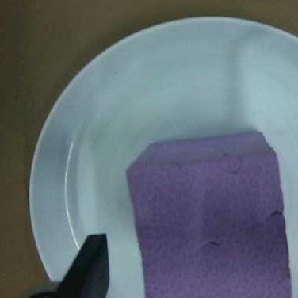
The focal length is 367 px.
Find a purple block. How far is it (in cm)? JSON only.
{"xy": [208, 219], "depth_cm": 16.4}
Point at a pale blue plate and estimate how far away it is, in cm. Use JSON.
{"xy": [94, 123], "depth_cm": 21.6}
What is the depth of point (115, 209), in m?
0.22
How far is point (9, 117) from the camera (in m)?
0.22
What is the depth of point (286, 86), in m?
0.21
